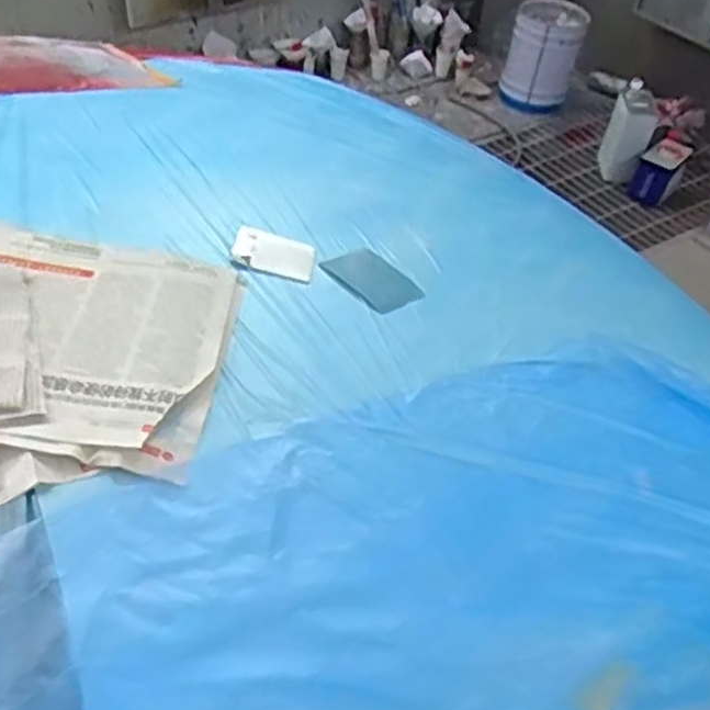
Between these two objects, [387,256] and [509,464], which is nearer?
[509,464]

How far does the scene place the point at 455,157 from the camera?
127.5 cm

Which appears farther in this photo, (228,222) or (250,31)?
(250,31)

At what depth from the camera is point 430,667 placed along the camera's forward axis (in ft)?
1.780

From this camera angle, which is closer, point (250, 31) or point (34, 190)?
point (34, 190)

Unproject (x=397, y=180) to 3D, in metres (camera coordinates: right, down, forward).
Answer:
(0.059, -0.243, 1.117)

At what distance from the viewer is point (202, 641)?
506mm

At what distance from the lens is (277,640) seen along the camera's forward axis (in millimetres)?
524

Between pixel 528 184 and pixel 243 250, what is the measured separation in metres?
0.578

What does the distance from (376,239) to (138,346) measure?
34.7 cm

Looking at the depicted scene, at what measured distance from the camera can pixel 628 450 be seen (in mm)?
782

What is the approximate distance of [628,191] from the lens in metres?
2.716

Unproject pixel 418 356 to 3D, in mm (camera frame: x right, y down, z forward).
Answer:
(62, 1, 785)

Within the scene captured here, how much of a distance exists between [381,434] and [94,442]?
242mm

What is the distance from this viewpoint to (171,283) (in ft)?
2.524

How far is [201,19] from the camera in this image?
258.4 centimetres

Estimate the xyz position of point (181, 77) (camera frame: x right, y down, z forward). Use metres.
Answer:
(-0.272, -0.436, 1.250)

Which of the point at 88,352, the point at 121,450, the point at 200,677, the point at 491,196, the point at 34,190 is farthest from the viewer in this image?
the point at 491,196

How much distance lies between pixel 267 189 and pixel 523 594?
0.565 metres

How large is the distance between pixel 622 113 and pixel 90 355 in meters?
2.318

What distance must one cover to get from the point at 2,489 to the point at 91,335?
0.570 feet

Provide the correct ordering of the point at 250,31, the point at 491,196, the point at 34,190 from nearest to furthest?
the point at 34,190
the point at 491,196
the point at 250,31

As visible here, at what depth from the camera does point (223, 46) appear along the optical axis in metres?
2.680
